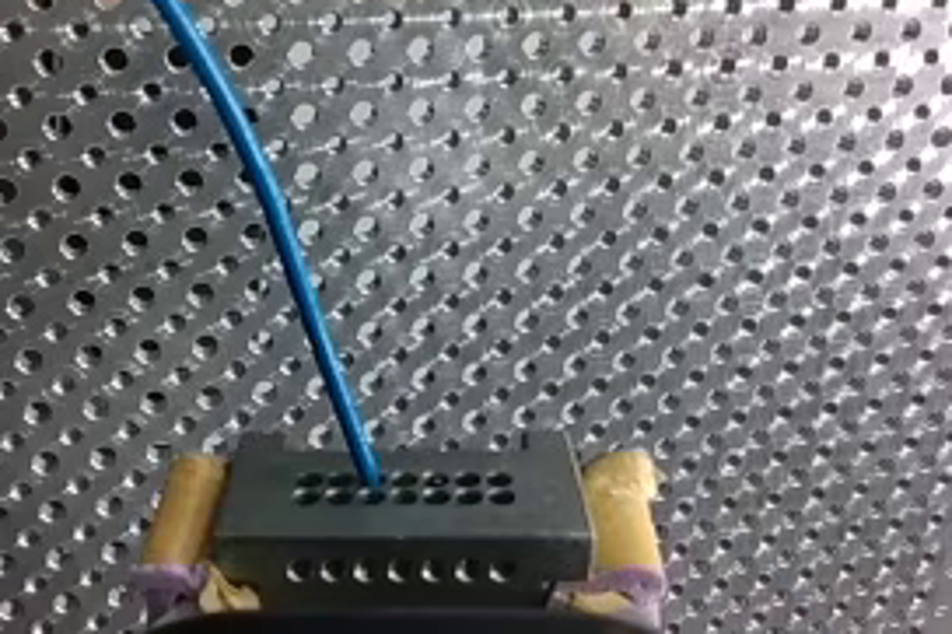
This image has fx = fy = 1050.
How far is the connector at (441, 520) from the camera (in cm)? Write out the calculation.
True span ≈ 4.2 cm
Endpoints: (211, 524), (585, 519)
Apparent span = √((585 − 211)² + (524 − 519)²) = 374 px
Depth = focal length × true span ÷ apparent span = 1050 × 4.2 ÷ 374 = 11.8 cm
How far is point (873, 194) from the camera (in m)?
0.403
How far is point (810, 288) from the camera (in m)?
0.413
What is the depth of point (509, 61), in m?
0.360
